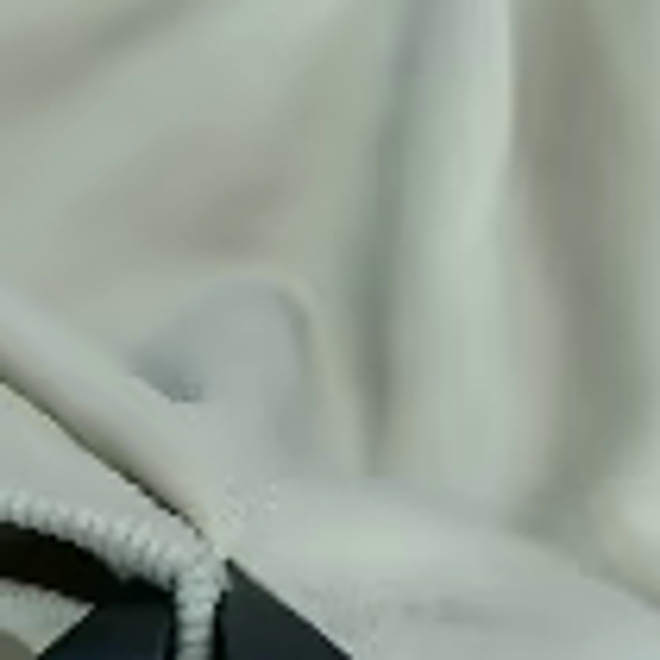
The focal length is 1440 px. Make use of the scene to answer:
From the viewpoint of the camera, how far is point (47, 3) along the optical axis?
357mm

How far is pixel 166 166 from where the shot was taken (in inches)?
13.76

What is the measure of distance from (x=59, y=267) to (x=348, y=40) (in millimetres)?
88

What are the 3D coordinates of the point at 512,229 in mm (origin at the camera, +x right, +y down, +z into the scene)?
(42, -23, 346)

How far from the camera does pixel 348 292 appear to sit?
0.339m

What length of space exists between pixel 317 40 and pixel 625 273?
92 millimetres

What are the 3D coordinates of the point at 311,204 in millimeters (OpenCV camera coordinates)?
(-5, -30, 346)

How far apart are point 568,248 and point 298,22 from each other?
3.32 inches

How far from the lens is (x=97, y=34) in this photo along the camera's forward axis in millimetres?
357

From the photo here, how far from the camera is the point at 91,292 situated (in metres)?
0.338

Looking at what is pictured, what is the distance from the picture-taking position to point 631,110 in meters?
0.348

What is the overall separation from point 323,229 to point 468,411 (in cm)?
5.6

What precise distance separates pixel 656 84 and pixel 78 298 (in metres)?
0.143

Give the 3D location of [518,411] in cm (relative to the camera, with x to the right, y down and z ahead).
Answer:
(4.2, 1.9, 33.1)

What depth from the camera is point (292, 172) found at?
34.9 cm

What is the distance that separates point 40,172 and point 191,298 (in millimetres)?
50

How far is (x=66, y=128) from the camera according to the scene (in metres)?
0.352

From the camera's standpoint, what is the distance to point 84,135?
35.1 centimetres
